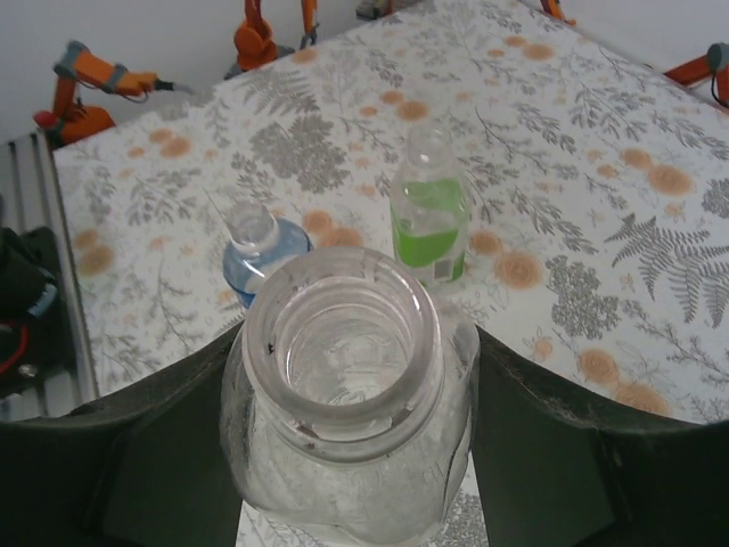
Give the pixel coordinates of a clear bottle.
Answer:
[342, 393]

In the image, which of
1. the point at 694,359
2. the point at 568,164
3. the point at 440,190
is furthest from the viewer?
the point at 568,164

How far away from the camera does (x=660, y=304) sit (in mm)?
377

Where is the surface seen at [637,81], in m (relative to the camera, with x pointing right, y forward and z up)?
(0.333, 0.546, 0.234)

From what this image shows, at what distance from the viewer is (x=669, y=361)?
350 mm

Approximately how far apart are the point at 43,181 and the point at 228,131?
0.800 feet

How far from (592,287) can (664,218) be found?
0.372 feet

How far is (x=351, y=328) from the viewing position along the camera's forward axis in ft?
0.401

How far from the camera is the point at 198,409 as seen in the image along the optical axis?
0.088 m

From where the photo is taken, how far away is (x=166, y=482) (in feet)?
0.245

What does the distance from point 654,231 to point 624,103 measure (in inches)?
7.74

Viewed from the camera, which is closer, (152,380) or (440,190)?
(152,380)

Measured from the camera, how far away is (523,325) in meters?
0.382

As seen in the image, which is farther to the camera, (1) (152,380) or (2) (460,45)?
(2) (460,45)

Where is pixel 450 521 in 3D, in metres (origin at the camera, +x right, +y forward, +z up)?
(0.058, 0.306, -0.172)

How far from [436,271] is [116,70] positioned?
0.569 meters

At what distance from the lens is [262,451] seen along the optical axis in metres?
0.105

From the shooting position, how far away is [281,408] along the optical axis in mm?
98
